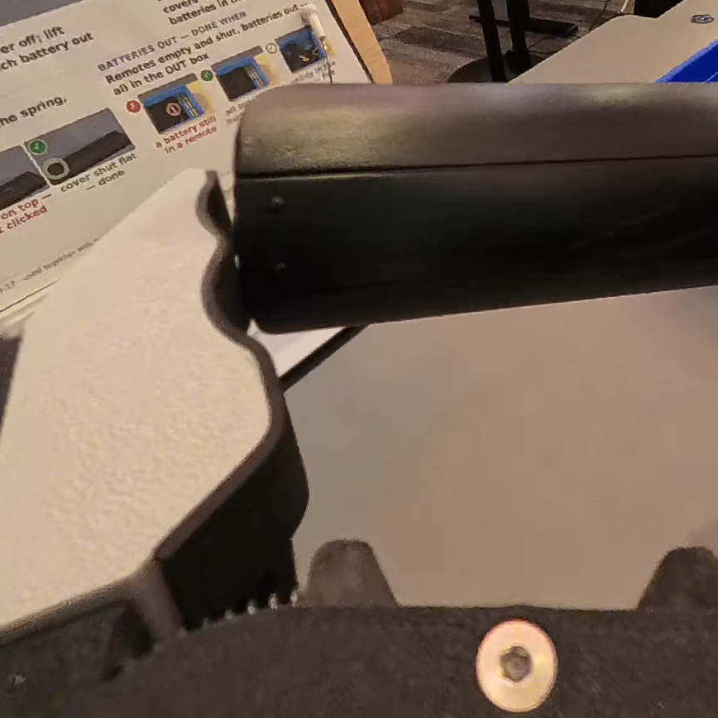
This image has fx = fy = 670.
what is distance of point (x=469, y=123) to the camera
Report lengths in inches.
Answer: 4.3 inches
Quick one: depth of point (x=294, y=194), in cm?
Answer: 10.9 centimetres
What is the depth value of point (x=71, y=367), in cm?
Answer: 9.0 centimetres
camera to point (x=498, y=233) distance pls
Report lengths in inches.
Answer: 4.3 inches
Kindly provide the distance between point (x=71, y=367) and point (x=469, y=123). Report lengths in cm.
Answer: 6.7 centimetres
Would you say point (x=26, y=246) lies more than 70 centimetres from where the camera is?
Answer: no
